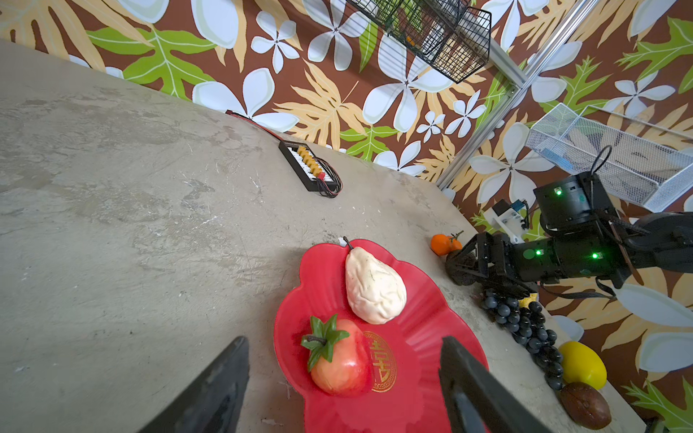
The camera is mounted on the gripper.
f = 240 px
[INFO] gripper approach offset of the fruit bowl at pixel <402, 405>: 3 inches
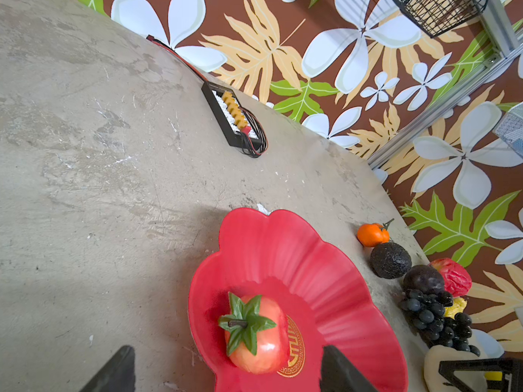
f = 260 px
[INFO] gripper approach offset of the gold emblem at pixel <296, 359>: 4 inches
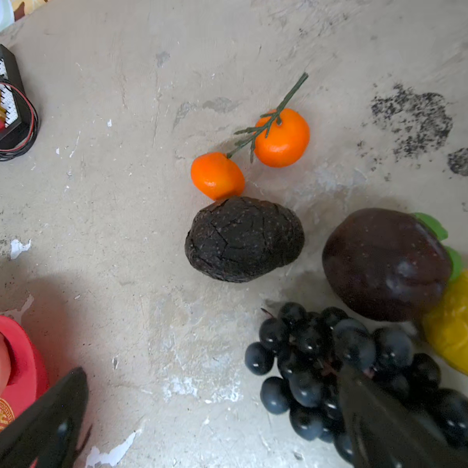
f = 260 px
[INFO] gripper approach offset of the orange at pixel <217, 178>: 5 inches
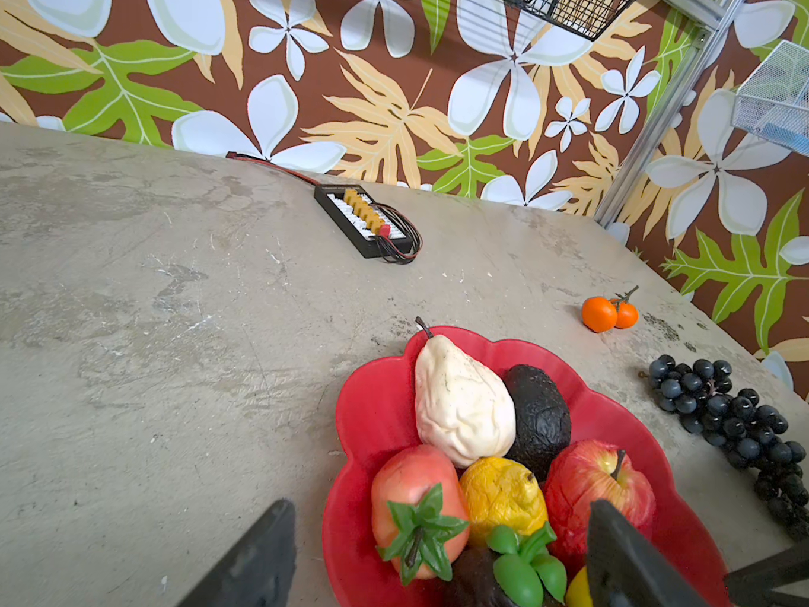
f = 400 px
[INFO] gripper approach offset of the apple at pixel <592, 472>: 4 inches
